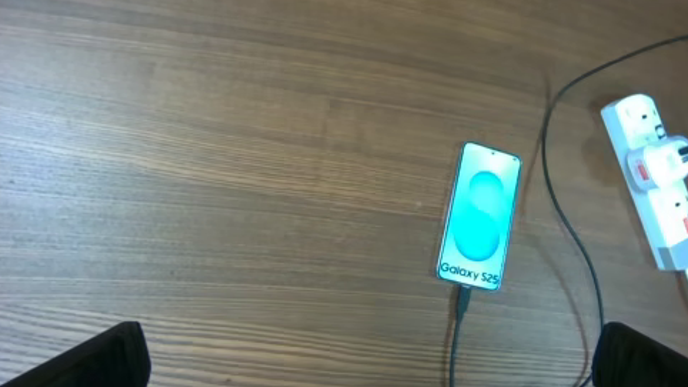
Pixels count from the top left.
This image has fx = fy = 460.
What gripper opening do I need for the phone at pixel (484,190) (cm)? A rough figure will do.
7 centimeters.

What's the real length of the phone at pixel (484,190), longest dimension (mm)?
143 millimeters.

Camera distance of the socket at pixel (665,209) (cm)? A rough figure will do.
52 centimeters.

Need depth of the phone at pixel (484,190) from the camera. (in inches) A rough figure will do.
19 inches.

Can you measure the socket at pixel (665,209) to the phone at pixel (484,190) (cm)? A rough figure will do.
22 centimeters.

